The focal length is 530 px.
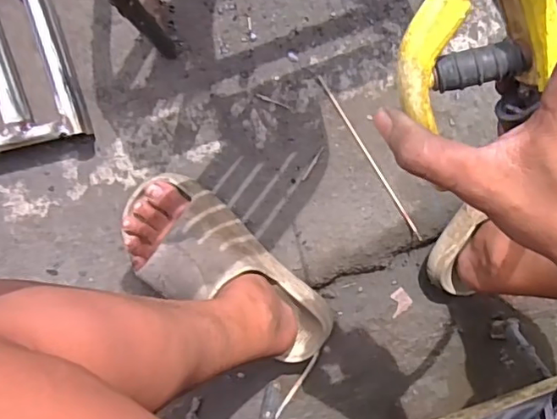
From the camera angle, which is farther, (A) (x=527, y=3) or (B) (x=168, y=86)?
(B) (x=168, y=86)

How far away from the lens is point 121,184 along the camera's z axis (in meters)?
0.709

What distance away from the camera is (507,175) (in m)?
0.232

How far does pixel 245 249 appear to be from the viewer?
658 millimetres

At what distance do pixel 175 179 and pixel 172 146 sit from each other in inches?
1.87

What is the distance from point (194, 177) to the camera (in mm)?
702

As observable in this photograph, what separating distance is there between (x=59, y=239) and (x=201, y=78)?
0.264 metres

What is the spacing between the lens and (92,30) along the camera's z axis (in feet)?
2.257

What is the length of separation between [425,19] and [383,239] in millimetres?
502

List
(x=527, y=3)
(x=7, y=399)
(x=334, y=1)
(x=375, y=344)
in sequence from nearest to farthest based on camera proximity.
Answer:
(x=527, y=3) < (x=7, y=399) < (x=334, y=1) < (x=375, y=344)

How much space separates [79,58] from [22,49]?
71mm

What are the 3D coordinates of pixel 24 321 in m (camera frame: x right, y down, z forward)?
(-0.130, 0.058, 0.318)

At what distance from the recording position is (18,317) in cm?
31.7

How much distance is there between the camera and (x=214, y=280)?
2.036 ft

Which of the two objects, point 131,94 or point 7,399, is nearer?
point 7,399

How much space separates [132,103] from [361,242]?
1.096 ft

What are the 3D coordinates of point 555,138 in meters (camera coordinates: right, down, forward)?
(0.121, -0.031, 0.215)

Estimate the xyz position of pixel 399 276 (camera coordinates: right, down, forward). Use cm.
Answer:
(17.5, 9.5, 75.3)

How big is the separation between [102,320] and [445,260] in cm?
45.8

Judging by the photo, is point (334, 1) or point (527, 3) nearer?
point (527, 3)

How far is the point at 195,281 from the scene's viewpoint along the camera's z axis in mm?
636

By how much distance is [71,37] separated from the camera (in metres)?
0.691

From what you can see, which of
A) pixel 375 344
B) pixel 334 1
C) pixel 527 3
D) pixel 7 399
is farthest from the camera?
pixel 375 344
